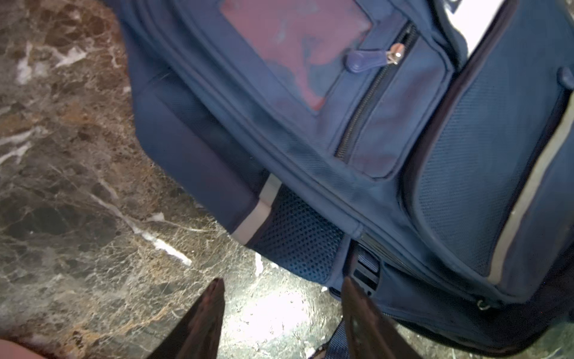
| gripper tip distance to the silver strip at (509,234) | 19.4 cm |
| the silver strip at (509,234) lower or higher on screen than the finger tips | higher |
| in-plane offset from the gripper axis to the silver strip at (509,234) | right 18.3 cm, down 2.6 cm |
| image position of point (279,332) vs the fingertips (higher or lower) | lower |
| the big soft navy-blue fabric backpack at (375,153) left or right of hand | right |
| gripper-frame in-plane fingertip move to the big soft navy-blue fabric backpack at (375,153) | right 6.2 cm, up 3.9 cm |
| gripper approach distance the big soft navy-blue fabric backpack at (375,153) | 6.2 cm |
